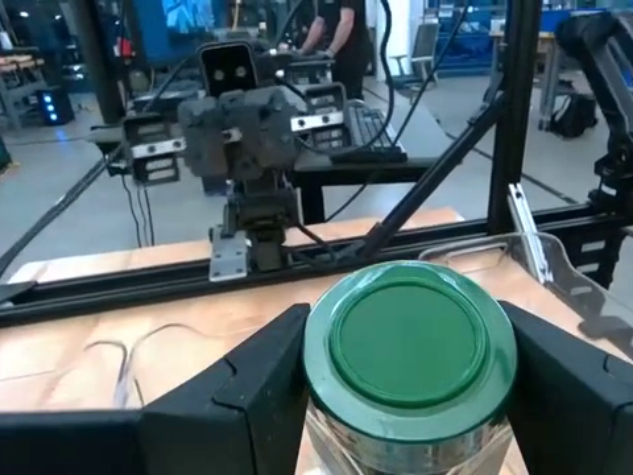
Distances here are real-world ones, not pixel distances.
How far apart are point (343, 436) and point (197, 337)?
1.548ft

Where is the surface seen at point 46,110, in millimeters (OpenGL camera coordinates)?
(-2957, 1403, -4991)

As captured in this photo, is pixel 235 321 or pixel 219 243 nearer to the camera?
pixel 235 321

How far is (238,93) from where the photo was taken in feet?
1.12

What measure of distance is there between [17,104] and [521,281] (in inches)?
227.50

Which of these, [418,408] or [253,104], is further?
[253,104]

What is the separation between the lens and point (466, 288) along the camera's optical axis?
88 mm

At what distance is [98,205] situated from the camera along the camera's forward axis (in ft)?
10.86

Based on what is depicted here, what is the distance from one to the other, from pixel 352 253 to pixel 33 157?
4.90 meters

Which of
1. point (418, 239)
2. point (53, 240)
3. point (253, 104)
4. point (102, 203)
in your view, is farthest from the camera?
point (102, 203)

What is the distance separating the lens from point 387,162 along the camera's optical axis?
854 millimetres

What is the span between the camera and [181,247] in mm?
726

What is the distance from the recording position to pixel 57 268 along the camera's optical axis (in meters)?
0.68

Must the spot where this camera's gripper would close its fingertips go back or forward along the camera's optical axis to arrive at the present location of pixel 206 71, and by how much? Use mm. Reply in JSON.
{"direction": "forward", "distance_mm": 261}

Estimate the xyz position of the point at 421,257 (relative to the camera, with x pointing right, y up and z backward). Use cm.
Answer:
(15.6, -3.0, -62.3)

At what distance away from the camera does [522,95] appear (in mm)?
546

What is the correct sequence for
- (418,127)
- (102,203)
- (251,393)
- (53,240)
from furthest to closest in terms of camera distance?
(102,203), (53,240), (418,127), (251,393)

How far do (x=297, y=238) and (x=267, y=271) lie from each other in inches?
4.72

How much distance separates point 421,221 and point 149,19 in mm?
626

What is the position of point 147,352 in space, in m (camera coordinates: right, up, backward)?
(-0.191, -0.131, -0.502)

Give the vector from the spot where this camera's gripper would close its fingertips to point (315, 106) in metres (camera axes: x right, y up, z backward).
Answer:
(-0.020, 0.131, -0.254)

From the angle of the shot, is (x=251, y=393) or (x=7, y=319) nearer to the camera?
(x=251, y=393)

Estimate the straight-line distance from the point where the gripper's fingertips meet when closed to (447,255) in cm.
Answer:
55.2

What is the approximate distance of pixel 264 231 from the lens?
0.60 m

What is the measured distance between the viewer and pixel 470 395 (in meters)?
0.07

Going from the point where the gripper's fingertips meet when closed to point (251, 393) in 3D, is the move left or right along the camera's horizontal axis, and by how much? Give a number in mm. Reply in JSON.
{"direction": "left", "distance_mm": 30}

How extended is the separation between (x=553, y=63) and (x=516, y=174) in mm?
4139
